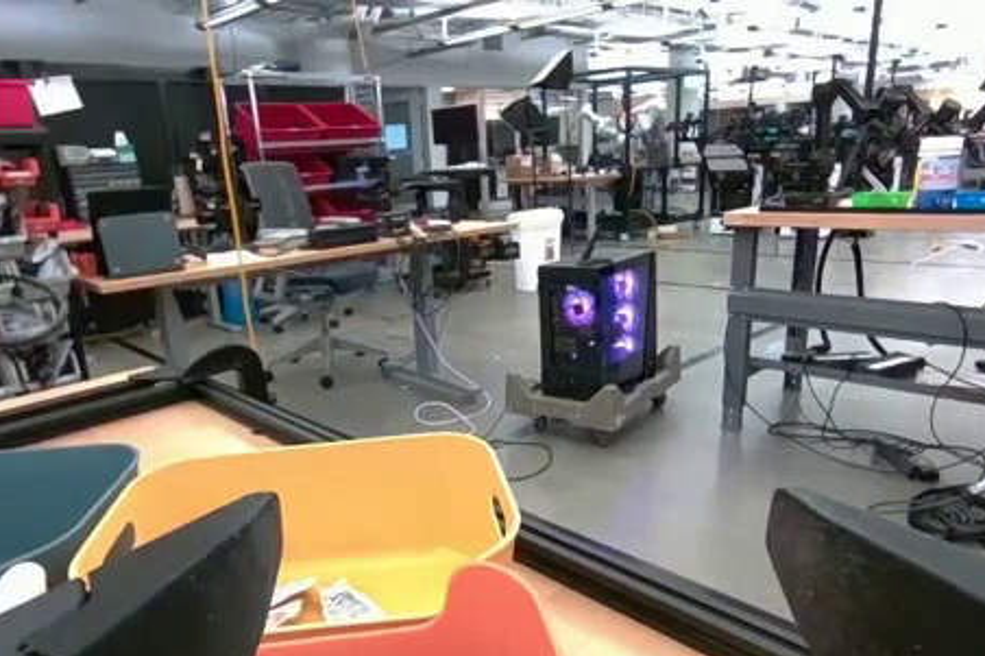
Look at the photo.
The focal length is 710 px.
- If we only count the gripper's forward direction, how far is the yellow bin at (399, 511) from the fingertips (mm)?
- About 295 mm
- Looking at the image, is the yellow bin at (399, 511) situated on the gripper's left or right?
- Left
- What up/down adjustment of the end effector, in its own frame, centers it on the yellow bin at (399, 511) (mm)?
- Down 169 mm
